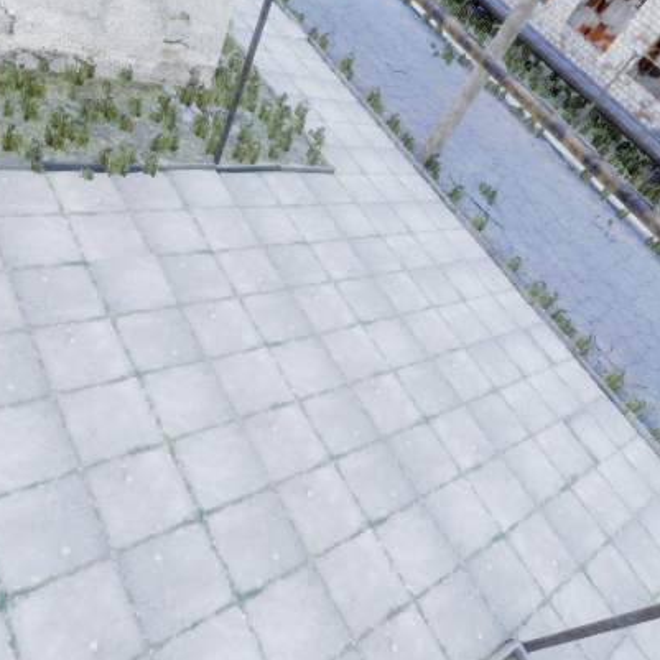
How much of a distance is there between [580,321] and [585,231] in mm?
5026

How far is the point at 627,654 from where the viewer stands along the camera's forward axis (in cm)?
731

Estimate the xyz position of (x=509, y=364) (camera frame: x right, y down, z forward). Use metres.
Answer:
(3.52, 0.69, 10.40)

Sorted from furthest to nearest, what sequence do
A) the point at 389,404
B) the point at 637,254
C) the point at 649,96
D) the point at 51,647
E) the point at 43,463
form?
the point at 649,96 > the point at 637,254 > the point at 389,404 > the point at 43,463 > the point at 51,647

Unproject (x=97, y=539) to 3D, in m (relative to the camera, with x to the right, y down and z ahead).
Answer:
(-2.41, 2.17, 5.34)

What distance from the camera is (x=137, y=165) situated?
906cm

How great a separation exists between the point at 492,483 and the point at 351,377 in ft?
9.08

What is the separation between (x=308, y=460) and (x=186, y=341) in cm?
238

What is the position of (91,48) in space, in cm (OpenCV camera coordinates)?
(-448, -526, 1000)

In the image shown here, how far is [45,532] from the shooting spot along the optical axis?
5.18 m

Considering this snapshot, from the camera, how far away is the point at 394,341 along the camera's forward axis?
9.33m

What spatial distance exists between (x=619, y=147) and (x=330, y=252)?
62.7 ft

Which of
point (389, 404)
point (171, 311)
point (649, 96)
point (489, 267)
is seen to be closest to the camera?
point (171, 311)

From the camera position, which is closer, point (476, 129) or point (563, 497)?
point (563, 497)

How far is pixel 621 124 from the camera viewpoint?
23.0 meters

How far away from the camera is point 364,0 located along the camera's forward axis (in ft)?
70.7

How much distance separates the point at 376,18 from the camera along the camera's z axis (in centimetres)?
2073

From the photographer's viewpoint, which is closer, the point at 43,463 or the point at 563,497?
the point at 43,463

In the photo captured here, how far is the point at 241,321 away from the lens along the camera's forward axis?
807 cm

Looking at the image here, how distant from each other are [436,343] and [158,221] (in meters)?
5.34

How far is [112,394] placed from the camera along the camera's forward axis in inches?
253

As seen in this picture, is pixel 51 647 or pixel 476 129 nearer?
pixel 51 647

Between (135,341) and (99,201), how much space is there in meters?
2.76
